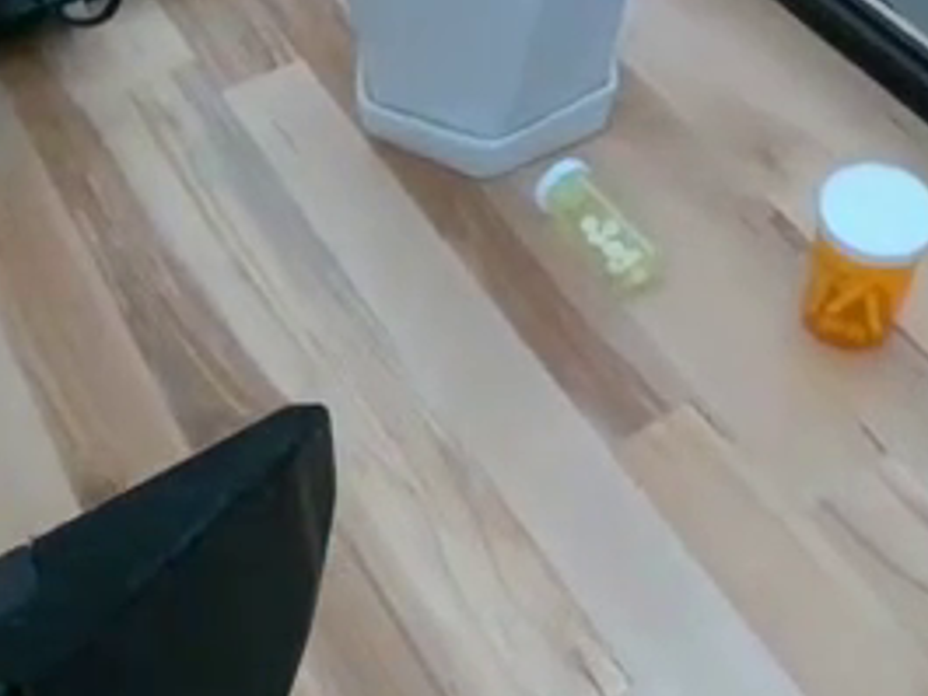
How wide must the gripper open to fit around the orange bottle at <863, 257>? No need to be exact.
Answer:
The width of the orange bottle at <863, 257> is 0.04 meters.
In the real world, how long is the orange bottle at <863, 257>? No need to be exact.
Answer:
Measured end to end, the orange bottle at <863, 257> is approximately 0.07 meters.
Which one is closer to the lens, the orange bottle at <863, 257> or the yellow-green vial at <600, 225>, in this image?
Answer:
Measured from the camera, the closer of the orange bottle at <863, 257> and the yellow-green vial at <600, 225> is the orange bottle.
